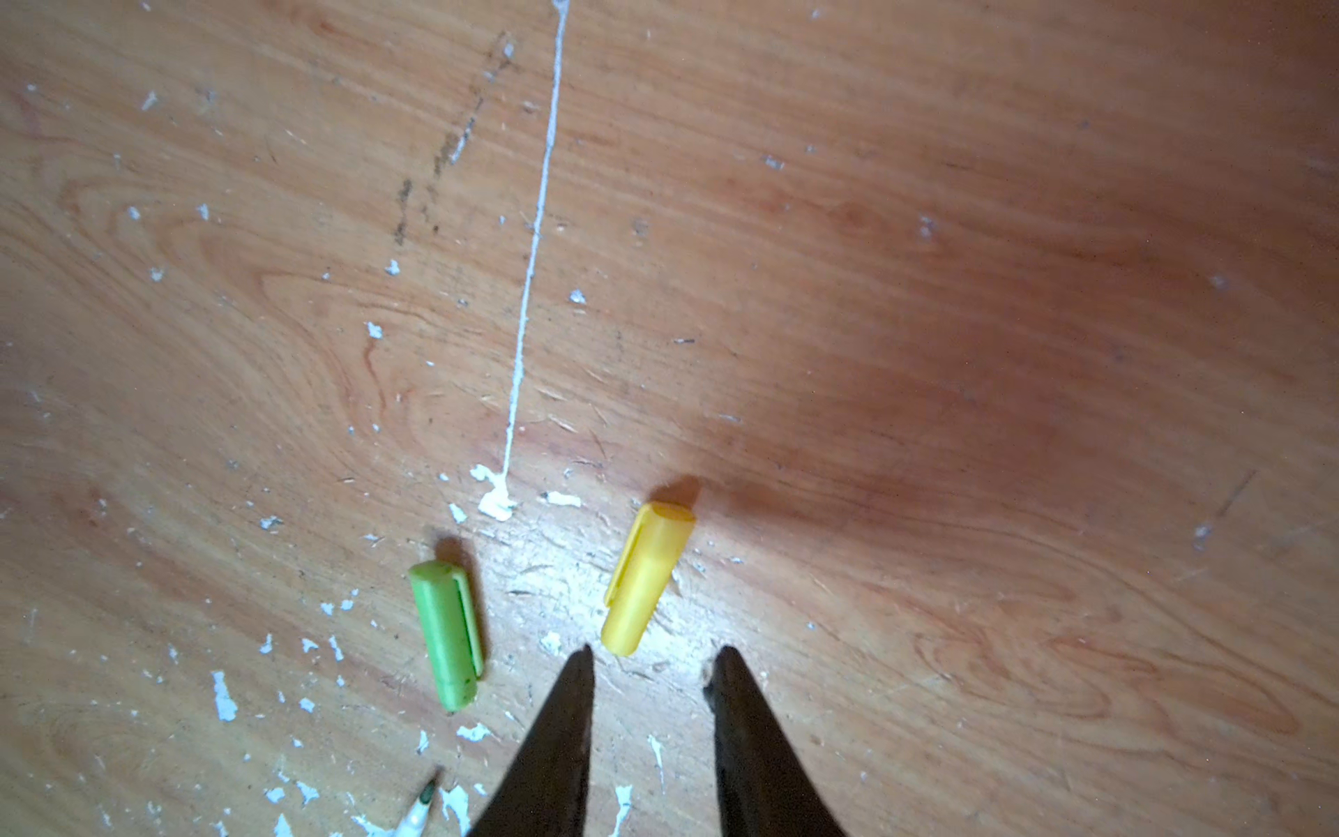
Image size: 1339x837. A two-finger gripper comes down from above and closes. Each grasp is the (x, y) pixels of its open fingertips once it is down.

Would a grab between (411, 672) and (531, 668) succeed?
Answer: Yes

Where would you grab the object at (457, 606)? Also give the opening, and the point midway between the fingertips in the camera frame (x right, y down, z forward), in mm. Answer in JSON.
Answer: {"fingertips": [[409, 627], [512, 624]], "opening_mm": 36, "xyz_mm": [-60, 64, 144]}

